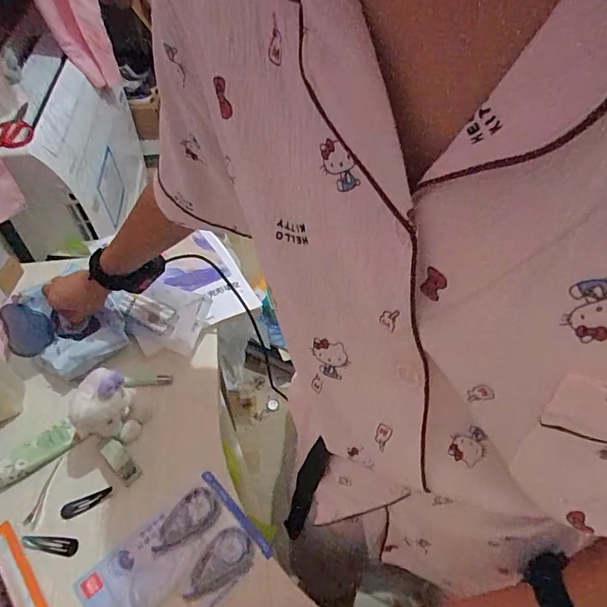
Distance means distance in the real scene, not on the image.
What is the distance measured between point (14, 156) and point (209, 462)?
748 millimetres

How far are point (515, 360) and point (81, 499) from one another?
574mm

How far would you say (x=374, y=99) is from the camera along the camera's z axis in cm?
18.0

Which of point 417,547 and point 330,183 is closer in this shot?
point 330,183

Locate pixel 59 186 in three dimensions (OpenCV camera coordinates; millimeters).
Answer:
(-529, -254, 971)

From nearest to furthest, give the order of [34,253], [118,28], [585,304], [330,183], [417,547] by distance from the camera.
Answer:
[585,304]
[330,183]
[417,547]
[34,253]
[118,28]

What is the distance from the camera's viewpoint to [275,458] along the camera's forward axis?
144.6 cm

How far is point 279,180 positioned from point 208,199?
16.8 centimetres

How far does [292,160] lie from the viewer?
0.770 ft

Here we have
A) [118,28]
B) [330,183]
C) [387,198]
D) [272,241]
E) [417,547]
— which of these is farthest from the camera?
[118,28]

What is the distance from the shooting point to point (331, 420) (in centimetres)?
32.3

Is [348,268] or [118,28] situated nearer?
[348,268]

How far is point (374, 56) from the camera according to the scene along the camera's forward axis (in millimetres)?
175

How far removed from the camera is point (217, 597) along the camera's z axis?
500 millimetres

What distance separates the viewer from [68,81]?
1.108 metres

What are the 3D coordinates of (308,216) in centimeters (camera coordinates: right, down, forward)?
(0.3, -4.7, 24.1)

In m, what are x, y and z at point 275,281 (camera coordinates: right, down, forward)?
(-0.017, -0.014, 0.277)

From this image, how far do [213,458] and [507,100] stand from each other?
56.8cm

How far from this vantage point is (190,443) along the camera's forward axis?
0.624 m

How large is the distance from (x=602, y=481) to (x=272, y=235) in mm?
215

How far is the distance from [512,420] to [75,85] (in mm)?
1288

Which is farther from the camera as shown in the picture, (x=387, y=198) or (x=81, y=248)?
(x=81, y=248)

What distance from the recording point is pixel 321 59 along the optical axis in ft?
0.606
